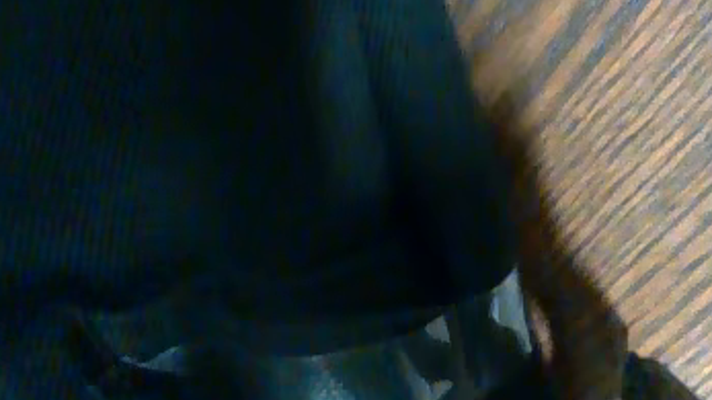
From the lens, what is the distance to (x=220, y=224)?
85mm

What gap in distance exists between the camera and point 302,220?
0.281 ft

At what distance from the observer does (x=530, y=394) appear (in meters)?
0.094

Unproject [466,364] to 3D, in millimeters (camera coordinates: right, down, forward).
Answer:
(15, 22, 88)

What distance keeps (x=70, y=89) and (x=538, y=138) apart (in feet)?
0.195

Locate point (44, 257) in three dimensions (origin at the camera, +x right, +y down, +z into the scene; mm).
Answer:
(-39, 7, 87)

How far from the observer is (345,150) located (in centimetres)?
8.4

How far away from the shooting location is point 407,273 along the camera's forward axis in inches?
3.40

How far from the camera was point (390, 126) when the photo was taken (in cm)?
8.4

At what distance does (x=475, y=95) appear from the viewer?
0.087 meters

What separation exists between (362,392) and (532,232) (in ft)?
0.106

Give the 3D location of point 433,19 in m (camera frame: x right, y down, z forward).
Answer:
(0.010, -0.023, 0.082)

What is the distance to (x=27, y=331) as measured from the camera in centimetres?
9.1

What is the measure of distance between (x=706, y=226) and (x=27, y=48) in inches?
3.44

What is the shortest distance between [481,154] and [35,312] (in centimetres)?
6.2

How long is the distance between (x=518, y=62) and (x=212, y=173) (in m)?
0.042

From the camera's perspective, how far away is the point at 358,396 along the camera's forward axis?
0.285 ft

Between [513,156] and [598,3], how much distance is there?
0.077 feet
